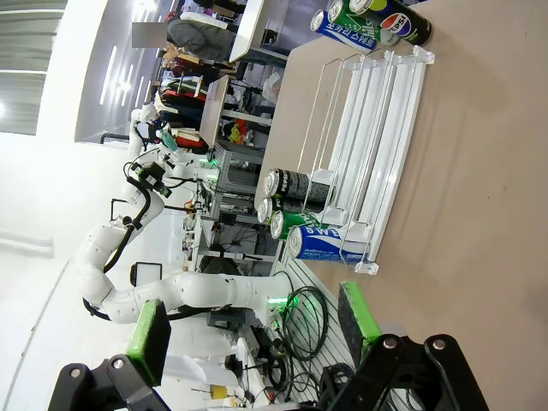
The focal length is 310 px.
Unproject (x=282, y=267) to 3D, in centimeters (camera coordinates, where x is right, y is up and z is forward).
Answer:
(3.0, -21.0, 117.2)

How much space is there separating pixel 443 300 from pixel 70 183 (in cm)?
439.3

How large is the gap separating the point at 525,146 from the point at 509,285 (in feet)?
0.527

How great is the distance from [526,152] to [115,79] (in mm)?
5380

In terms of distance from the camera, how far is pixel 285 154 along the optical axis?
36.65 inches

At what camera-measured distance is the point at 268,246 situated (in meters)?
3.345

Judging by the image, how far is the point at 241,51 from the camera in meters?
1.969

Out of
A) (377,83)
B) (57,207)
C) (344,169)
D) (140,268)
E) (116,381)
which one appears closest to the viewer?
(116,381)

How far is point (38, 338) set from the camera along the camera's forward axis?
232.1 centimetres

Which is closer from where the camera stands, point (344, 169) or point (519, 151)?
point (519, 151)

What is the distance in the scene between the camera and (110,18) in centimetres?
325.1

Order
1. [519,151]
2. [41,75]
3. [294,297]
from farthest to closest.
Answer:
[41,75]
[294,297]
[519,151]

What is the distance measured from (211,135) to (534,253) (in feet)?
8.290

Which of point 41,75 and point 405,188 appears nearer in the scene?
point 405,188

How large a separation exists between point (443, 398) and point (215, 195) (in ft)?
8.662

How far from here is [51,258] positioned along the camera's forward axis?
3698 mm

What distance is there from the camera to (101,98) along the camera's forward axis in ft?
13.181

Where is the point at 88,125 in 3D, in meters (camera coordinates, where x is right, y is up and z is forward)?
(-2.690, 1.259, 3.837)

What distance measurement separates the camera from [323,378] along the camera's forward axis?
748mm

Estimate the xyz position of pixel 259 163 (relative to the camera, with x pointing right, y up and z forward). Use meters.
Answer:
(-0.130, 0.445, 2.792)

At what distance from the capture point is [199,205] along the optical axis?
2927 millimetres

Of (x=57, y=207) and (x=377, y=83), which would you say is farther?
(x=57, y=207)

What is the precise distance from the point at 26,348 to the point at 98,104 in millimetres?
3475
